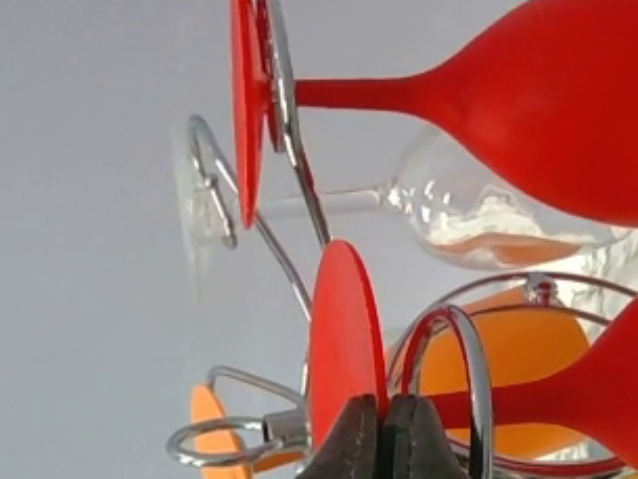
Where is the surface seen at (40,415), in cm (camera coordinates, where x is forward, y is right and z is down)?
(70.1, -22.7, 14.6)

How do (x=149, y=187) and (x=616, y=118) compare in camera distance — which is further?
(x=149, y=187)

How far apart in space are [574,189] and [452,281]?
0.530 m

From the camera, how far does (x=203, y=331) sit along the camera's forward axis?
2.334 feet

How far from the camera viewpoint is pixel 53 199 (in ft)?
2.009

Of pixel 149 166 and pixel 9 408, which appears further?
pixel 9 408

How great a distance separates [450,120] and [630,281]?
0.410 metres

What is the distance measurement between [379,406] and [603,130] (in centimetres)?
12.8

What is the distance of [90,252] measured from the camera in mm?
642

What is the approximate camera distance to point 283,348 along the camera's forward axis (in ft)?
2.446

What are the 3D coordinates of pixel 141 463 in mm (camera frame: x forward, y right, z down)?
(763, -161, 206)

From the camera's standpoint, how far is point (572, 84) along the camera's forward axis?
0.225 metres

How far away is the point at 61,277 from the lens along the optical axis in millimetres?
645

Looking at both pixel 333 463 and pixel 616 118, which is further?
pixel 616 118

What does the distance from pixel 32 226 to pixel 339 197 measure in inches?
9.03

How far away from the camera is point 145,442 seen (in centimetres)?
75.1

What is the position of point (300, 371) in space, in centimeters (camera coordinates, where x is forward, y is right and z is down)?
(76.6, -1.6, 12.3)

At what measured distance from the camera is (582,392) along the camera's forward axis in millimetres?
173

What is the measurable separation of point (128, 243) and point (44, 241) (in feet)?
0.191

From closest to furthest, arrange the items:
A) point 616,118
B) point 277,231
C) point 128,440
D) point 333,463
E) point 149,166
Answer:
point 333,463 < point 616,118 < point 149,166 < point 277,231 < point 128,440

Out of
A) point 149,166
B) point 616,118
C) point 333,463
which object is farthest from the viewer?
point 149,166

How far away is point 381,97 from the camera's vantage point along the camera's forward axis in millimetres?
237

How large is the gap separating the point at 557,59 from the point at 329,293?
4.09 inches
